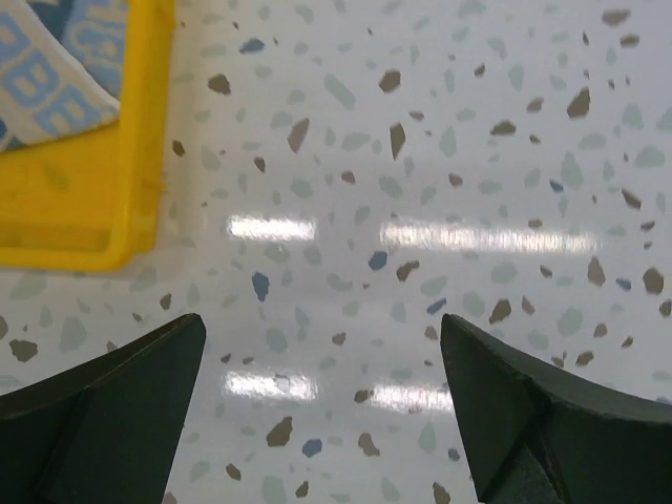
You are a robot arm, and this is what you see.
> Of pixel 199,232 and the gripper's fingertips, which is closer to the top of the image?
Pixel 199,232
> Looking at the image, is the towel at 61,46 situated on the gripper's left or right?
Left
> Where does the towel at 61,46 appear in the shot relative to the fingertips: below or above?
Above
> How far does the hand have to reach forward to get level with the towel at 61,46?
Approximately 9.4 inches
